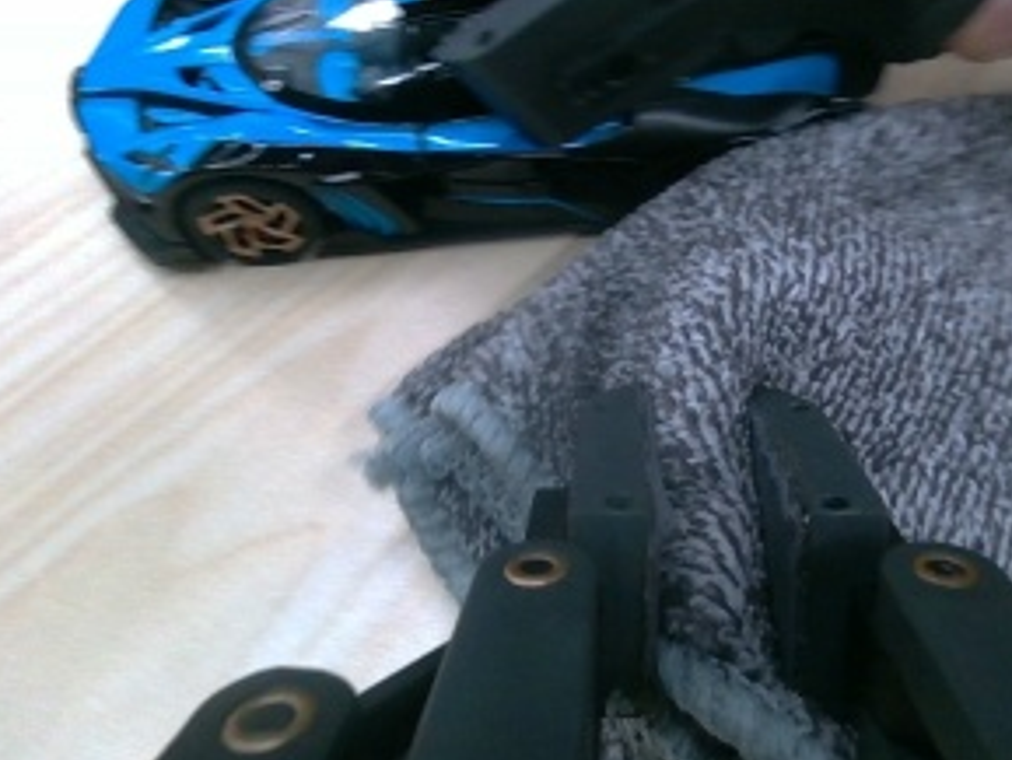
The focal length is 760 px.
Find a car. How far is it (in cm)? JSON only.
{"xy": [292, 141], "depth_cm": 12.8}
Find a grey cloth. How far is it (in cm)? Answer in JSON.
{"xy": [894, 267], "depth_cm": 10.8}
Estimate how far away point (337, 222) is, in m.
0.138
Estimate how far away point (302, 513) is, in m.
0.126
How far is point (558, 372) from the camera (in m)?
0.099
